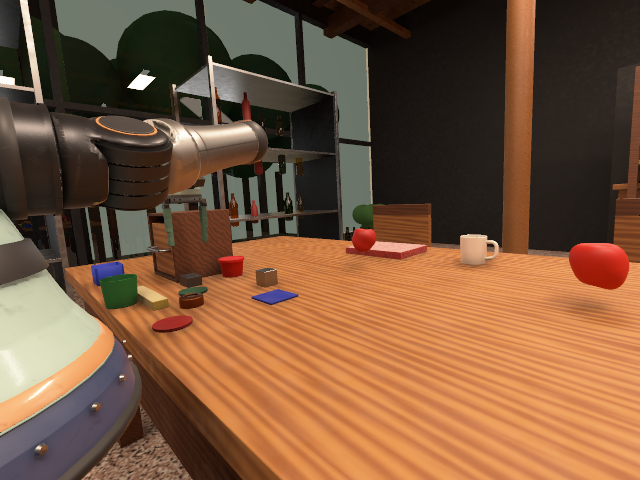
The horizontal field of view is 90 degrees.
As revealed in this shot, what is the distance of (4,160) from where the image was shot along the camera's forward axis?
28.2cm

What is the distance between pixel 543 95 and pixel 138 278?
6009mm

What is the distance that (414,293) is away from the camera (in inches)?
30.62

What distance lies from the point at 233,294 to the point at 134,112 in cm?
399.6

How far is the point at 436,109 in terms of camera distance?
6105 millimetres

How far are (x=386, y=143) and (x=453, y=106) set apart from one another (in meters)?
1.529

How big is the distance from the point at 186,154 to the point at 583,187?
5.913 meters

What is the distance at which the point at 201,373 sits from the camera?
0.462 metres

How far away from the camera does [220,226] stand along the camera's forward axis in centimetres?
109.9

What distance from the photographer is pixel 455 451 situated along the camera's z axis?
300 mm

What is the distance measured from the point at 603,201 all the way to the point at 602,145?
78.1 centimetres

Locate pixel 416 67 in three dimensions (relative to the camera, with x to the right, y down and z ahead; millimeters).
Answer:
(1886, -3371, 6282)

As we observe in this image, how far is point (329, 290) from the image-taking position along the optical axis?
2.761 feet

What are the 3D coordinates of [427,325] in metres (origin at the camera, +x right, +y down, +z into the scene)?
(0.196, 0.156, 0.587)

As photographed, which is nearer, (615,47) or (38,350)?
(38,350)

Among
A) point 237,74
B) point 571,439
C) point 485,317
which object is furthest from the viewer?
point 237,74

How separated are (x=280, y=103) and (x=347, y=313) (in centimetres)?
393.7

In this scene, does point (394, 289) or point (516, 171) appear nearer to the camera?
point (394, 289)

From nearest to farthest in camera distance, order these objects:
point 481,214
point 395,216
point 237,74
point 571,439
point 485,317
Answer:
point 571,439 < point 485,317 < point 395,216 < point 237,74 < point 481,214

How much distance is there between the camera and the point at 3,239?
0.885ft

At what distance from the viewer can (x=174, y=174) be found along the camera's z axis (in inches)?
16.32

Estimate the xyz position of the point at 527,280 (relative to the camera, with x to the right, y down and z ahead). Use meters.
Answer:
(0.539, 0.105, 0.835)

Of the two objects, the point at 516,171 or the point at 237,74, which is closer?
the point at 516,171
